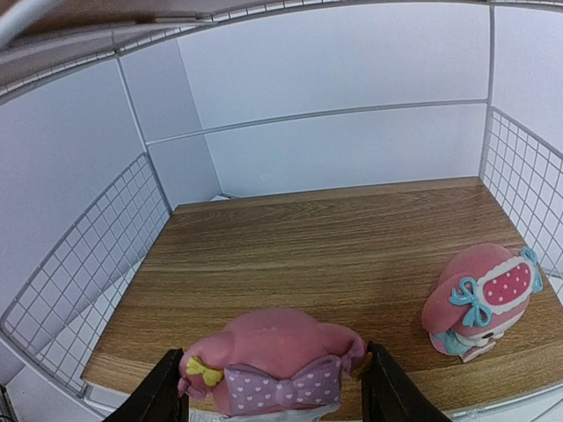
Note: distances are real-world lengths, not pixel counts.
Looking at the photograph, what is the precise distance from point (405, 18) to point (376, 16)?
1.80 inches

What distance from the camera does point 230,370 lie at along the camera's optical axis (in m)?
0.066

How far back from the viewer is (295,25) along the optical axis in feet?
1.499

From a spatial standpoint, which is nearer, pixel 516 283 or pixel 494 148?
pixel 516 283

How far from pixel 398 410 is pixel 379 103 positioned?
1.633ft

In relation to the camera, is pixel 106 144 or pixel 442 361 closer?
pixel 442 361

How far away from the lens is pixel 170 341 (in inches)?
6.31

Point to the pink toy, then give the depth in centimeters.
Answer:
[274,356], 7.1 centimeters

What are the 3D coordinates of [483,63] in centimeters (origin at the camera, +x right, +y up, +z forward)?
(30.7, 21.8, 33.6)

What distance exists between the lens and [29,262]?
429 mm

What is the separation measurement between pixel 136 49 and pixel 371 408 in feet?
0.875

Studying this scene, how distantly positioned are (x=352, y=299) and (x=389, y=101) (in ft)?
1.340

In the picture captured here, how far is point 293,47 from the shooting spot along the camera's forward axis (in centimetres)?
48.6

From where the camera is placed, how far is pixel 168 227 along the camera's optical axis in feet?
0.864

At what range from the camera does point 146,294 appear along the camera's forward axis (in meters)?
0.197

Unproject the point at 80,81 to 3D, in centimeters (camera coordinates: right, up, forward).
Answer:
(-36.5, 24.4, 45.0)

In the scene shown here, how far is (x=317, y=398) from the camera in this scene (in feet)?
0.217

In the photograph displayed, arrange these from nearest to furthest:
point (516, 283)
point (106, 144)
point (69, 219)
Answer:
point (516, 283)
point (69, 219)
point (106, 144)
